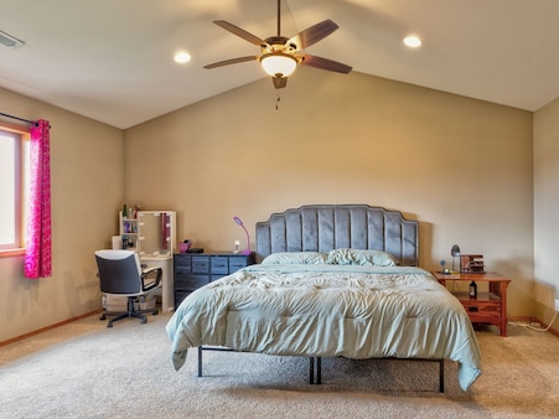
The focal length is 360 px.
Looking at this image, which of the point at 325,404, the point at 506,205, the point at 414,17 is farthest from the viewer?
the point at 506,205

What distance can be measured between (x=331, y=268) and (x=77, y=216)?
3.35m

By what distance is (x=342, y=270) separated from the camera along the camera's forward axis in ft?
12.4

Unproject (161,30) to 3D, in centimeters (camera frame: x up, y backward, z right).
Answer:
(166, -351, -107)

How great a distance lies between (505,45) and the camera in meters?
3.00

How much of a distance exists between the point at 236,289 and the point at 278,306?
16.0 inches

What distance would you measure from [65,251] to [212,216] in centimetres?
184

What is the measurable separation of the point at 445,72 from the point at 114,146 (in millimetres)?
4617

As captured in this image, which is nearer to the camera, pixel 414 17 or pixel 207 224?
pixel 414 17

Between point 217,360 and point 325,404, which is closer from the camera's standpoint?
point 325,404

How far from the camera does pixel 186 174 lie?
5.54m

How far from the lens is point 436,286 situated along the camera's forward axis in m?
2.96

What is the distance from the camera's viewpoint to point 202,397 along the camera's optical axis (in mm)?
2638

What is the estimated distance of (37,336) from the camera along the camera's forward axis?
14.0ft

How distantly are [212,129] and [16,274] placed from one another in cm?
290

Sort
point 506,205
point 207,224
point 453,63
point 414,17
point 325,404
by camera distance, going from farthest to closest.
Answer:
1. point 207,224
2. point 506,205
3. point 453,63
4. point 414,17
5. point 325,404

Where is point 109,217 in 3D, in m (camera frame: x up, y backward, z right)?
(-0.12, -5.52, -2.42)

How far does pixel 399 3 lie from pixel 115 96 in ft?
11.4

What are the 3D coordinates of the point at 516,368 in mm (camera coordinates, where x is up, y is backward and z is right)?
(-1334, -2865, 1984)

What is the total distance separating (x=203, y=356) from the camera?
3411mm

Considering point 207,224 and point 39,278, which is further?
point 207,224

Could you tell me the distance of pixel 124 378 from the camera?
3.02 meters

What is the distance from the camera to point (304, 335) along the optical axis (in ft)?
8.48
